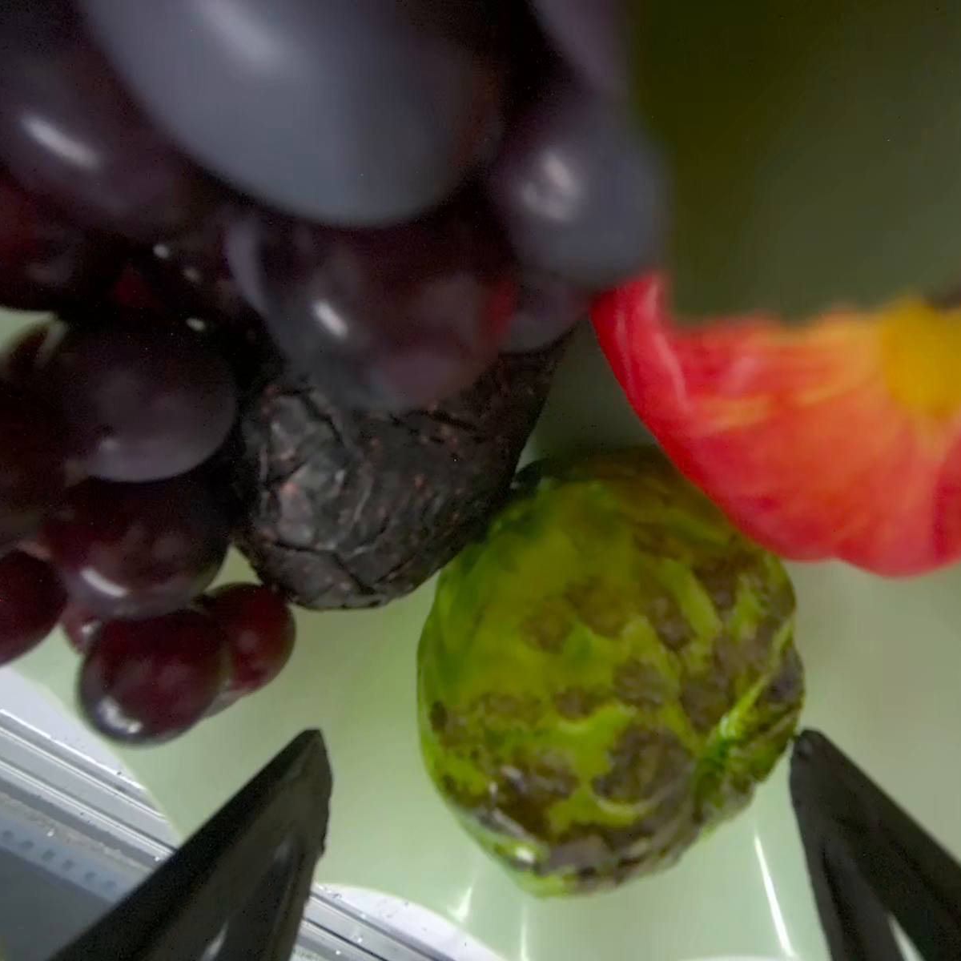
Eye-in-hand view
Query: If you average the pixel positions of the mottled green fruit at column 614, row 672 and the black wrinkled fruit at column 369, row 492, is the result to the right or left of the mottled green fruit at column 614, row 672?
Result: left
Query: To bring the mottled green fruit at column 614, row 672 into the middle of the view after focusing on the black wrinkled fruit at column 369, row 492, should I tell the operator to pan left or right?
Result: right
